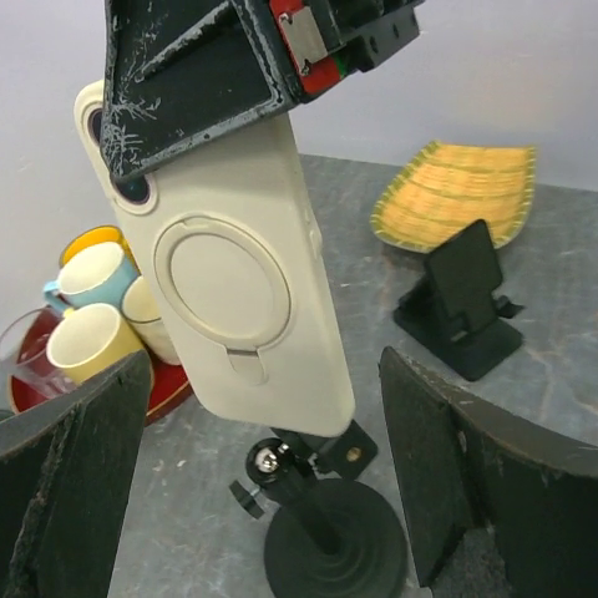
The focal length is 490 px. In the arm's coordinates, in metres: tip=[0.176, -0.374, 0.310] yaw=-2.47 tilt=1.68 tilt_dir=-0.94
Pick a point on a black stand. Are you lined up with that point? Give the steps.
Black stand: at (334, 530)
Spot straight below the gripper: below the picture
Error right in the picture: about -0.028 m
Error up in the picture: about 0.049 m
Picture right, in the arm's axes = (cos(yaw), sin(yaw)) = (cos(-2.47), sin(-2.47)) = (-0.783, -0.622)
Picture up, in the arm's axes = (-sin(yaw), cos(yaw)) = (0.622, -0.783)
Move = error right * picture right + error up * picture up = -0.028 * (-0.783, -0.622) + 0.049 * (0.622, -0.783) = (0.052, -0.021) m
New position = tip + move = (0.176, -0.374) + (0.052, -0.021) = (0.228, -0.395) m
Length of the move = sqrt(0.052^2 + (-0.021)^2) = 0.056 m
Lined up (within 0.02 m)? 0.056 >= 0.02, so no
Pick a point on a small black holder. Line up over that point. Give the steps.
Small black holder: at (464, 299)
Spot straight below the gripper: below the picture
Error right in the picture: about 0.109 m
Error up in the picture: about 0.203 m
Picture right, in the arm's axes = (cos(yaw), sin(yaw)) = (cos(-2.47), sin(-2.47)) = (-0.783, -0.622)
Picture up, in the arm's axes = (-sin(yaw), cos(yaw)) = (0.622, -0.783)
Move = error right * picture right + error up * picture up = 0.109 * (-0.783, -0.622) + 0.203 * (0.622, -0.783) = (0.041, -0.227) m
New position = tip + move = (0.176, -0.374) + (0.041, -0.227) = (0.217, -0.601) m
Length of the move = sqrt(0.041^2 + (-0.227)^2) = 0.231 m
Lined up before the move (within 0.02 m)? 0.231 >= 0.02, so no
